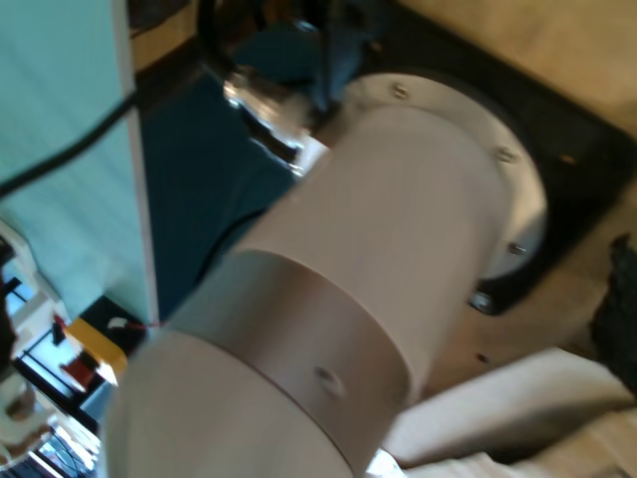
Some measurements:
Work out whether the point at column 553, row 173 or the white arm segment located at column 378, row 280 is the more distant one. The point at column 553, row 173.
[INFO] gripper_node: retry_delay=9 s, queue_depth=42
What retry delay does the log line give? The log line gives a retry delay of 9 s.
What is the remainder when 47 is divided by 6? The remainder is 5.
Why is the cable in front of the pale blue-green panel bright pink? It isn't pink; that cable is black.
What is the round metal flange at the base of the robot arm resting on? The round metal flange is on a flat black plate.
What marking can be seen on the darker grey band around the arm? The darker grey band has a small round recess in it.
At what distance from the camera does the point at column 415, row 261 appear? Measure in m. 0.221 m.
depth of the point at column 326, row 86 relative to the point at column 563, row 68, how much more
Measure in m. 0.070 m.
